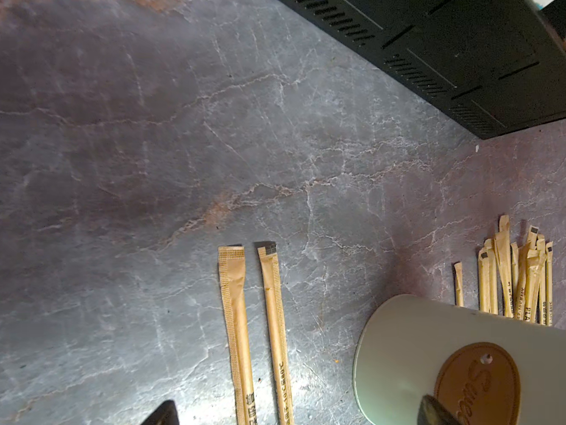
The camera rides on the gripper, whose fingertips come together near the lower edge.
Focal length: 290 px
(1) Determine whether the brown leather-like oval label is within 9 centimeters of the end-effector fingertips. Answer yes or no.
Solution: no
